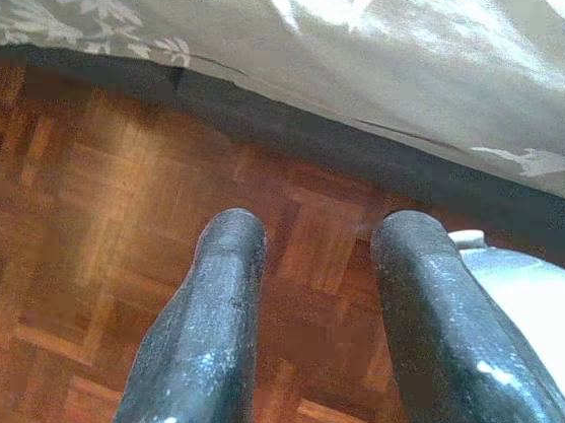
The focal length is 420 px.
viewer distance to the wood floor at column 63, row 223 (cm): 71.4
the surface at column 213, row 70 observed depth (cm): 35.3
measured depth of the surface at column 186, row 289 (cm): 6.7
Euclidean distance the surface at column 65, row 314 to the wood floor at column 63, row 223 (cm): 16.2
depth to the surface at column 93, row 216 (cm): 70.7
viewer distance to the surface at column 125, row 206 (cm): 69.9
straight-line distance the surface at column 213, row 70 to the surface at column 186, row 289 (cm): 31.9
